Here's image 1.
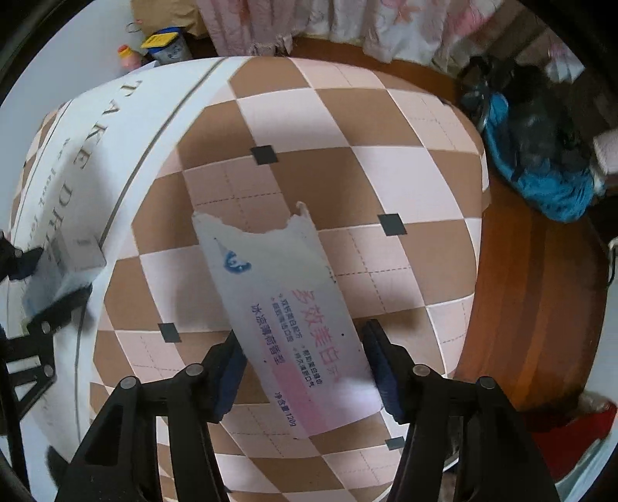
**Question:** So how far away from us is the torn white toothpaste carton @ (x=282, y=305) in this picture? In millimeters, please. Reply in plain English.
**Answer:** Somewhere near 95 mm.

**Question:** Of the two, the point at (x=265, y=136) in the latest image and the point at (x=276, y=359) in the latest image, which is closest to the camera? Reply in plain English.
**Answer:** the point at (x=276, y=359) in the latest image

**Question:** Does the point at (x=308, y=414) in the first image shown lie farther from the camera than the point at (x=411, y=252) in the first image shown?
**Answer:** nope

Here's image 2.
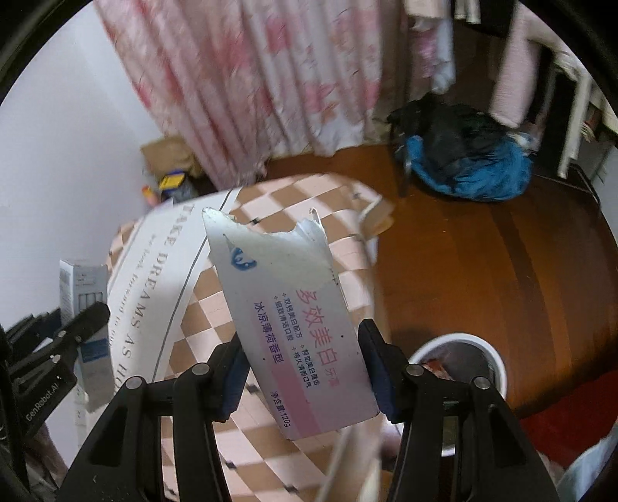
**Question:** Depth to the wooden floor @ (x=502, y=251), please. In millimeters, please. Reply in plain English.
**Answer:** Its depth is about 684 mm.

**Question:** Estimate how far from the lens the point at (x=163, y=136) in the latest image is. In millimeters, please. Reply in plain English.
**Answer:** 884 mm.

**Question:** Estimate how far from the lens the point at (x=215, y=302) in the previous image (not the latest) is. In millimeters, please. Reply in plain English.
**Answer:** Roughly 122 mm from the viewpoint.

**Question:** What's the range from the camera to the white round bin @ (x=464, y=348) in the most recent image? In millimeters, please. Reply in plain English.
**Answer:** Depth: 394 mm.

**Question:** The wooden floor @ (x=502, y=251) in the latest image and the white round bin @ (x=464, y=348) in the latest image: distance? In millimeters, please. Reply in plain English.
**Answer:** I get 558 mm.

